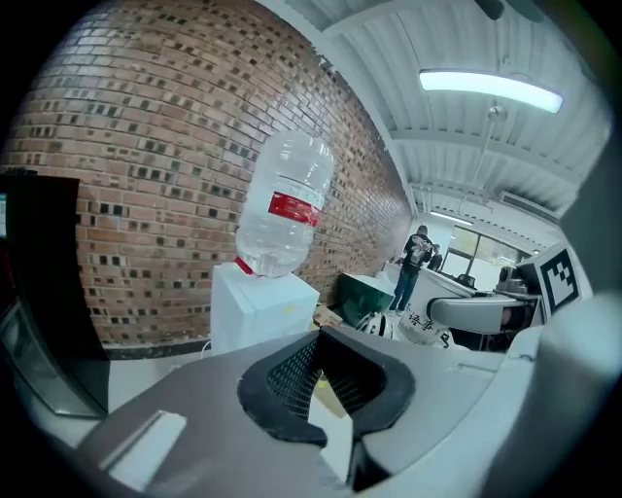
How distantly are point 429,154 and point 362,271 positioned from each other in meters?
2.332

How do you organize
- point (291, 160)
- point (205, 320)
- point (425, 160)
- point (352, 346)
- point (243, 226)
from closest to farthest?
point (352, 346), point (291, 160), point (243, 226), point (205, 320), point (425, 160)

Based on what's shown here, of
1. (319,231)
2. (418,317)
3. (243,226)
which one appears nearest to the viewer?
(418,317)

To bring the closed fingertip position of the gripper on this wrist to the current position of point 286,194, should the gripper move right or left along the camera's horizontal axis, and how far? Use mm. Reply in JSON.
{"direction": "left", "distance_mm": 73}

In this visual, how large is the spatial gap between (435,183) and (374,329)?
327.1 centimetres

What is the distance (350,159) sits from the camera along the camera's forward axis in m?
1.221

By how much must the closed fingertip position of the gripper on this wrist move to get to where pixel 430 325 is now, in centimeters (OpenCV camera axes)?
(11.6, 2.6, 1.1)

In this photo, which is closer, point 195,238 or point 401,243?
point 195,238

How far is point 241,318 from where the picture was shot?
300 millimetres

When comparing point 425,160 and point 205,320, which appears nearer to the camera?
point 205,320

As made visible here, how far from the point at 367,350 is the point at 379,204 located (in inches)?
87.35

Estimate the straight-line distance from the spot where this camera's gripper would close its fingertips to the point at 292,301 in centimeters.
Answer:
31.6

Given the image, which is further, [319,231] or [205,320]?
[319,231]

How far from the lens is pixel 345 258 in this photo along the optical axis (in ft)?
5.718

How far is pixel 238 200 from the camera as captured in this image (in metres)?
0.720

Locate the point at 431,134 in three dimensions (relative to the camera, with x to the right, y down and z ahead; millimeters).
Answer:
(1582, -1557, 1334)

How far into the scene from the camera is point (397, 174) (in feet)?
7.127

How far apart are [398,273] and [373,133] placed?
270.9 centimetres

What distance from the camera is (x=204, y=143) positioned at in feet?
1.627

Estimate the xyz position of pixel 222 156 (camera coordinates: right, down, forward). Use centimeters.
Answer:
(-44.5, -46.2, 57.6)

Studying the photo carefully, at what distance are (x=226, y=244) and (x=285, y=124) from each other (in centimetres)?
79.8

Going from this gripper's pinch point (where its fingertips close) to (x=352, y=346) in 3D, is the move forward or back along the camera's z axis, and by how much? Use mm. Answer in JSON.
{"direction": "back", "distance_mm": 37}

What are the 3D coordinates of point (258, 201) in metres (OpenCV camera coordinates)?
(-0.140, -0.124, 0.349)

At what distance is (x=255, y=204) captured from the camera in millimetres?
354

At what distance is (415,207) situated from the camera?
3.450 m

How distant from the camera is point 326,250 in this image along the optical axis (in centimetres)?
142.0

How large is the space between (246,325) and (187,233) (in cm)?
60.1
